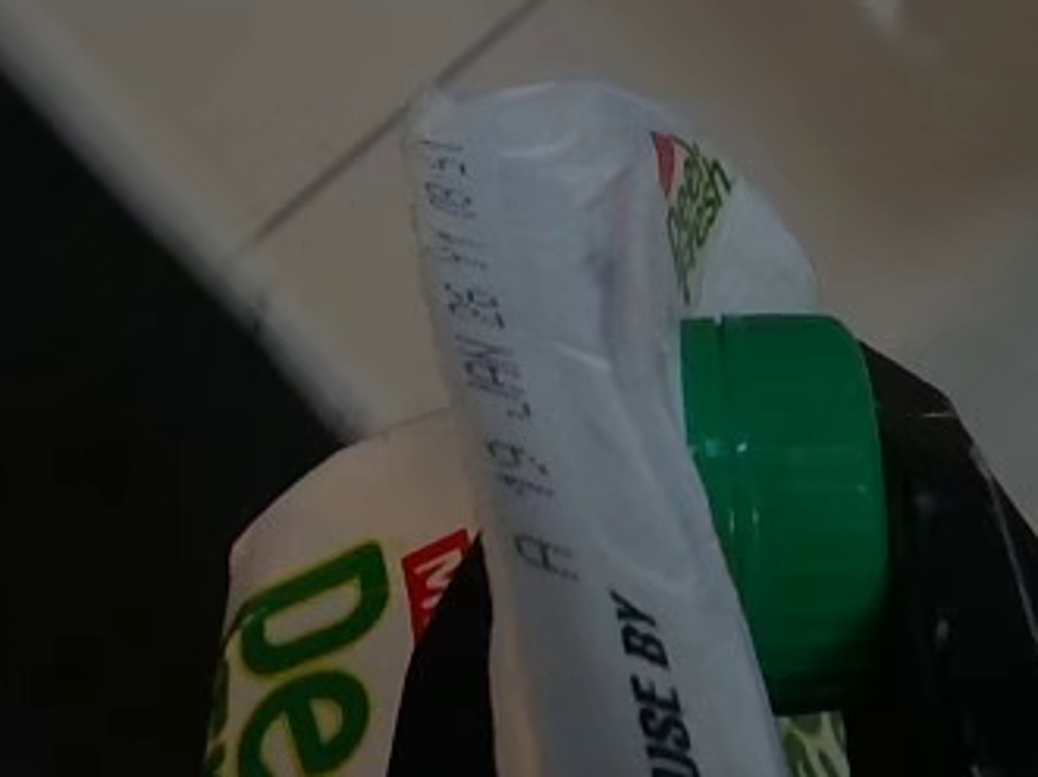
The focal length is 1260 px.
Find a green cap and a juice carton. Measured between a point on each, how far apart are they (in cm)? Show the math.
Green cap: pixel (782, 493), depth ≈ 7.3 cm
Juice carton: pixel (566, 537), depth ≈ 6.5 cm
Gap across the image ≈ 1.2 cm
Depth gap = 7.3 - 6.5 = 0.8 cm
Straight-line distance = √(gap across the image² + depth gap²) = √(1.2² + 0.8²) = 1.4 cm
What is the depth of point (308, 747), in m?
0.116
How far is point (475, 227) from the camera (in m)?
0.077
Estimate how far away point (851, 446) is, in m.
0.075
